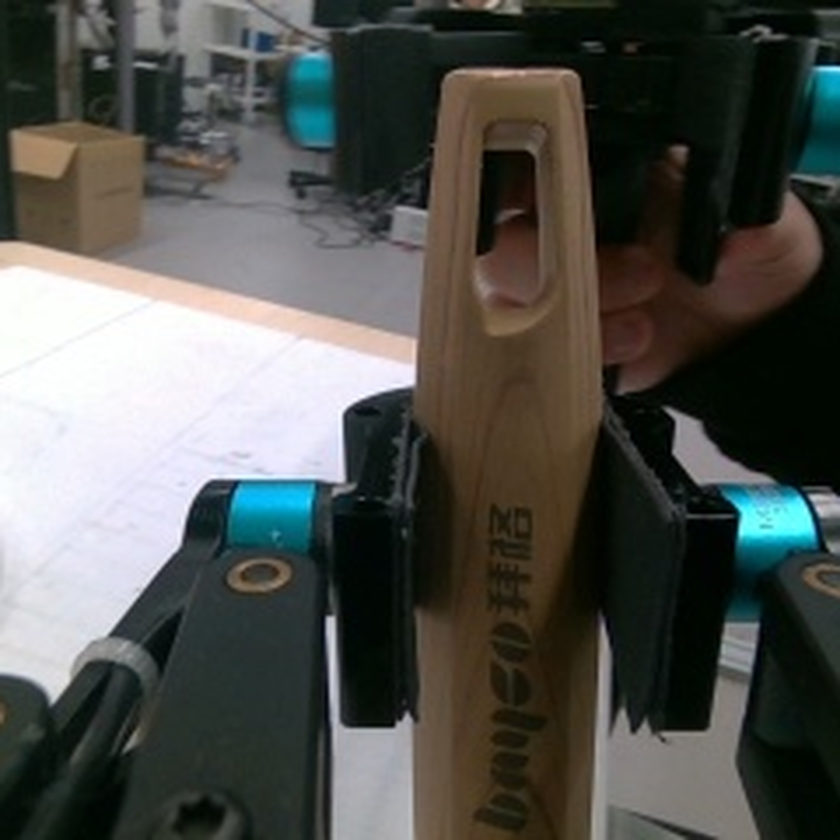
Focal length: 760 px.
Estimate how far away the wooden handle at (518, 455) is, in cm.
8.0
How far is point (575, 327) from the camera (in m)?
0.080
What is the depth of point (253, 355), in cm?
54.4
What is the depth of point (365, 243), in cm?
322.1
